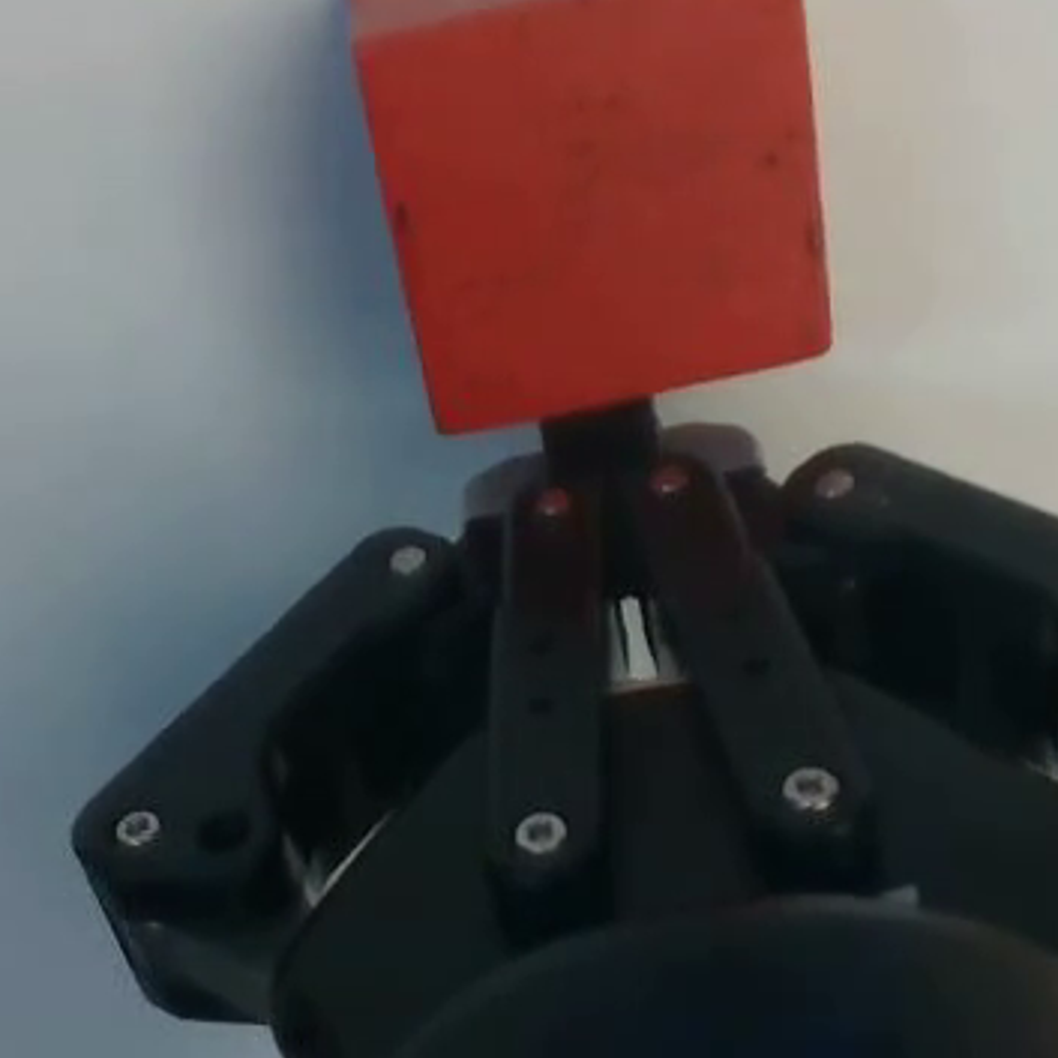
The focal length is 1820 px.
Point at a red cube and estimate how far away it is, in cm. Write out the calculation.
Location: (585, 79)
Endpoints: (389, 199), (809, 115)
Size in pixels = sqrt((809 - 389)**2 + (199 - 115)**2) = 428 px
True size ~ 4.5 cm
Distance = focal length * true size / size in pixels = 1820 * 4.5 / 428 = 19.1 cm
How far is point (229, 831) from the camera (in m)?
0.17
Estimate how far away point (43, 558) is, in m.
0.29
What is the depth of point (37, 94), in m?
0.25
